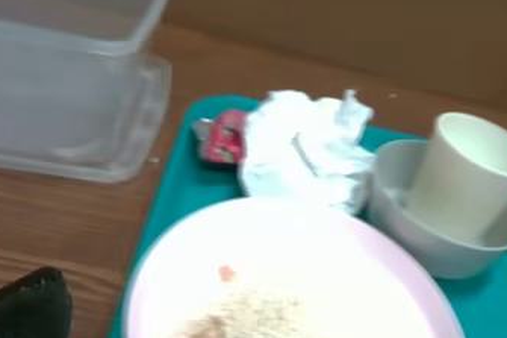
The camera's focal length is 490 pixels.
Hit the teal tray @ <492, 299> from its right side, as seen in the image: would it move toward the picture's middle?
yes
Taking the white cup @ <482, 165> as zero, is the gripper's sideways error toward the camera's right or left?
left
